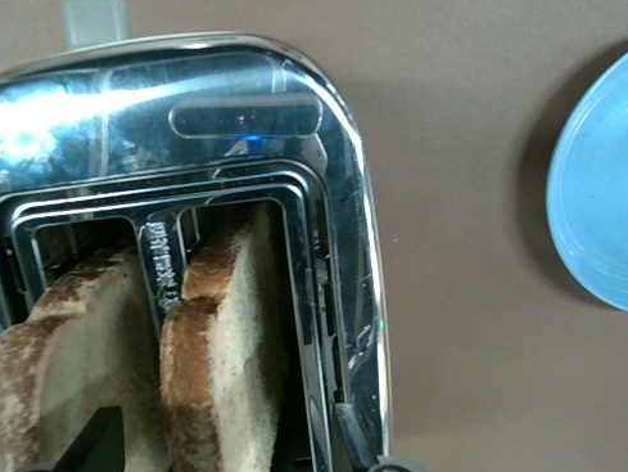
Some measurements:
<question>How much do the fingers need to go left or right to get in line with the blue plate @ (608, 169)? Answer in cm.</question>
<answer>right: 24.5 centimeters</answer>
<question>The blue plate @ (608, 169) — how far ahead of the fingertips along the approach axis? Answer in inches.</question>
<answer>7.0 inches</answer>
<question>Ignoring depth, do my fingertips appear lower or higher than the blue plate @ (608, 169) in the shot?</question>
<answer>lower</answer>
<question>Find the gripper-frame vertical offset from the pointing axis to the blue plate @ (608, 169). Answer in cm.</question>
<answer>up: 9.3 centimeters</answer>
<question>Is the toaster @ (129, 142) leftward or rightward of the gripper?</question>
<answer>left</answer>
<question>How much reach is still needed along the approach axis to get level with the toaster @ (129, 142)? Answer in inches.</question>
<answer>0.2 inches</answer>
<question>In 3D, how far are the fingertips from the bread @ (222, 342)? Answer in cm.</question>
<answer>3.1 centimeters</answer>
